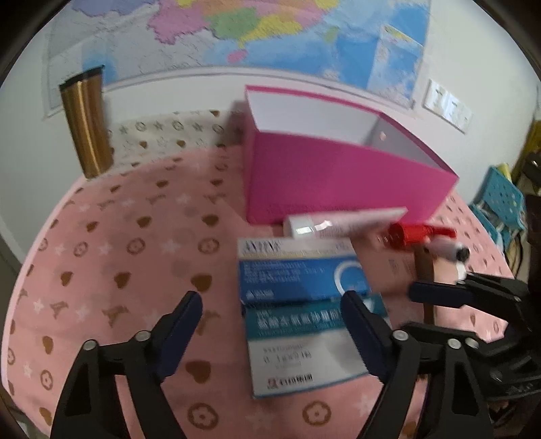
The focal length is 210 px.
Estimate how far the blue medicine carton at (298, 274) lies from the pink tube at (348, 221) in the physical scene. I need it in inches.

3.2 in

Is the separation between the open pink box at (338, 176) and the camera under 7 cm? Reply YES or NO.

NO

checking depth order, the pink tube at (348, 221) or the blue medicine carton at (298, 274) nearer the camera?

the blue medicine carton

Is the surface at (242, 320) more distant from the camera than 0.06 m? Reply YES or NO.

YES

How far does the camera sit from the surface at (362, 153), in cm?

16.6 cm

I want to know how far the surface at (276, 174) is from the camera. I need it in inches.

7.0 in

